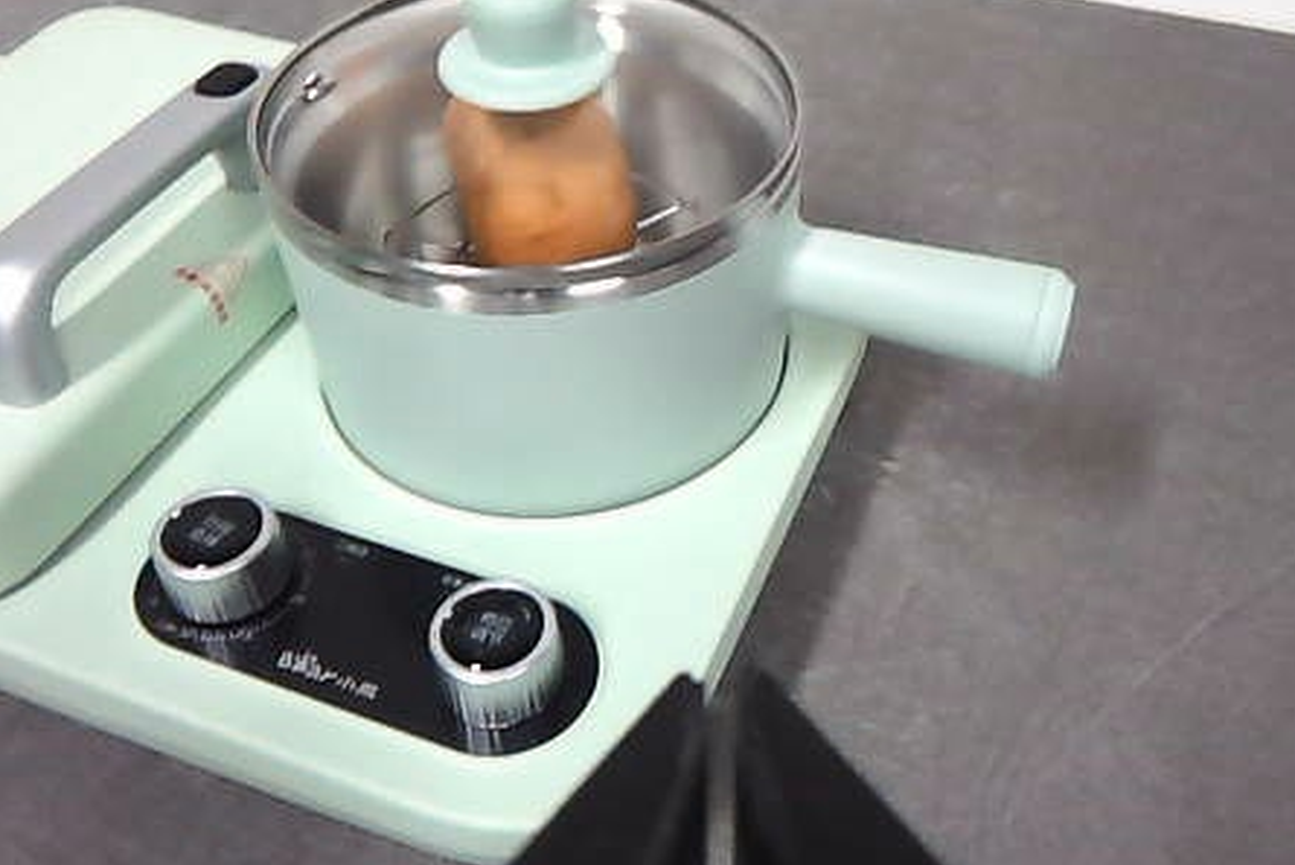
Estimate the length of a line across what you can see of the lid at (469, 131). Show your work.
True size ≈ 15.2 cm
Endpoints: (254, 131), (795, 131)
Size in pixels = 795 − 254 = 541 px
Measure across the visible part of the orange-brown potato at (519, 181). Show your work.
True size ≈ 5.1 cm
Endpoints: (456, 183), (631, 179)
Size in pixels = √((631 − 456)² + (183 − 179)²) = 175 px
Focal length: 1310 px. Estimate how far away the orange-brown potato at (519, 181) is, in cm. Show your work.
Depth = focal length × true size / size in pixels = 1310 × 5.1 / 175 = 38.2 cm
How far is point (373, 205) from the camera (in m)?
0.404
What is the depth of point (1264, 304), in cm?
54.2
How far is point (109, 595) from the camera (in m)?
0.364
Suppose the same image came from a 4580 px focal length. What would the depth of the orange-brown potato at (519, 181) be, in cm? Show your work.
Depth = focal length × true size / size in pixels = 4580 × 5.1 / 175 = 133.5 cm
